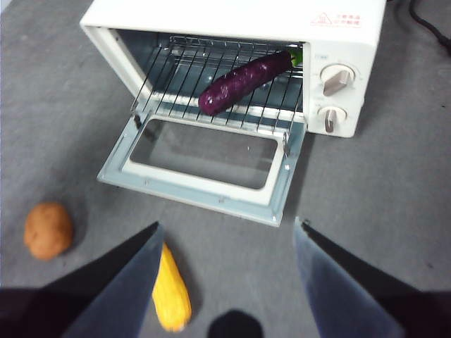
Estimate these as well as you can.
Q: To pass between the brown potato and the dark purple eggplant without going around either, which side of the brown potato should the fingers skim past, left or right?
A: right
Q: Going from the top of the image toward the bottom, which do you get to later: the brown potato or the yellow corn cob?
A: the yellow corn cob
Q: When handing tools across in bottom-to-top image order, which of the yellow corn cob or the dark purple eggplant passes over first?
A: the yellow corn cob
Q: Sweeping a vertical line from the image's left edge toward its right, would it reach the dark purple eggplant before the yellow corn cob?
A: no
Q: As the wrist camera sees it, which direction, right or left, brings the gripper toward contact with the yellow corn cob?
A: left
Q: To put the brown potato at the image centre by turning the camera, should the camera turn left or right?
A: left
